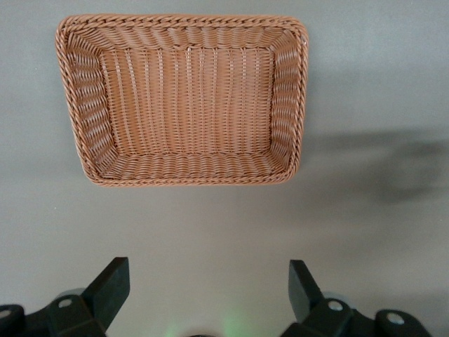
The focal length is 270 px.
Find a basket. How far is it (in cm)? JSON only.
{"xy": [181, 100], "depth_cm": 44.8}
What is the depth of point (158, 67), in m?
0.428
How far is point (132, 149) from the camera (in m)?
0.471
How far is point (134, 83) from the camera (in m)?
0.433
